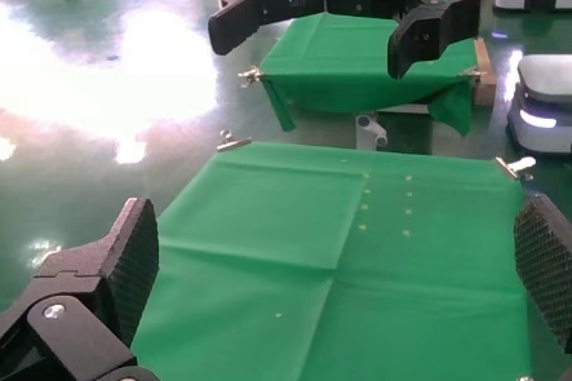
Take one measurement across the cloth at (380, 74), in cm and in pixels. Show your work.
True size ≈ 51.0 cm
Edge pixels: (262, 71), (470, 77)
Size in pixels = √((470 − 262)² + (77 − 71)²) = 208 px
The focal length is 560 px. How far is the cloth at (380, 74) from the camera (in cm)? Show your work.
Distance from the camera = focal length × true size / size in pixels = 560 × 51.0 / 208 = 137.3 cm
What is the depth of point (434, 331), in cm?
69.8
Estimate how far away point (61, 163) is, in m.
2.239
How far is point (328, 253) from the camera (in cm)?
81.6
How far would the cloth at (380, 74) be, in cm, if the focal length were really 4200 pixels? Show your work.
Distance from the camera = focal length × true size / size in pixels = 4200 × 51.0 / 208 = 1029.8 cm
